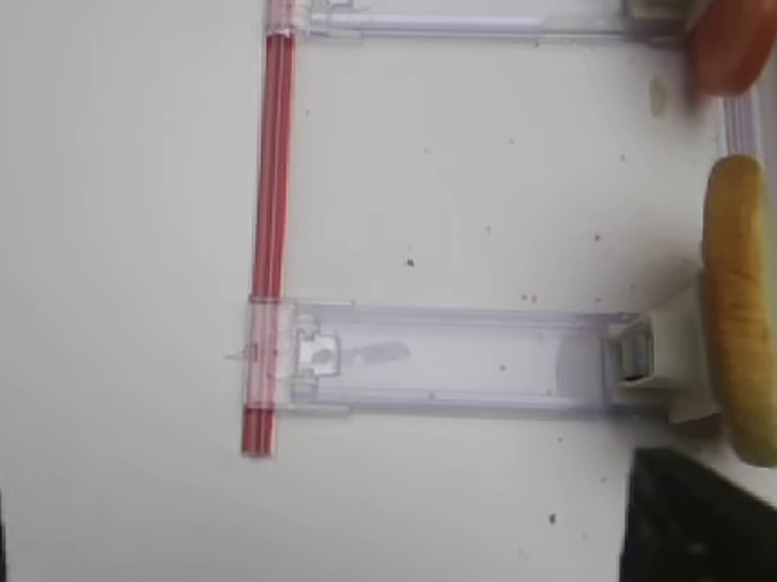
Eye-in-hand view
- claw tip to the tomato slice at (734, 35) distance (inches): 9.3
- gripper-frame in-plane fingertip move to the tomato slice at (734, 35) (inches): right: 5.3; up: 1.9
